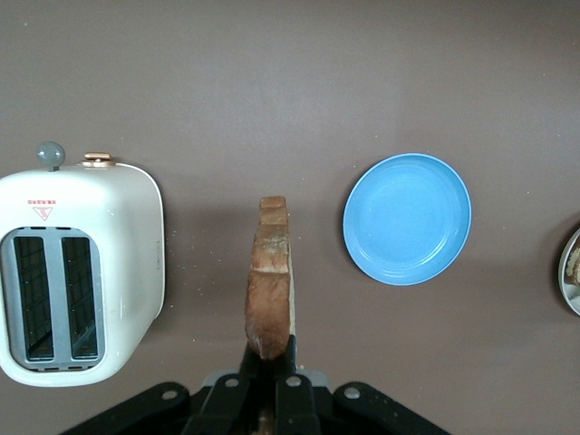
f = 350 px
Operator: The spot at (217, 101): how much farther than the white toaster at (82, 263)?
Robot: That's about 11.2 centimetres.
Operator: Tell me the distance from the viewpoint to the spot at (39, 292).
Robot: About 37.0 centimetres from the camera.
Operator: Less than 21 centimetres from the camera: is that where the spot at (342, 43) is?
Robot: no
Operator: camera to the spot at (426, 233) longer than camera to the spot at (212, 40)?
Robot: yes
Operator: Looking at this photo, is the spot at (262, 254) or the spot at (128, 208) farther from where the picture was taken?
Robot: The spot at (128, 208), by depth.
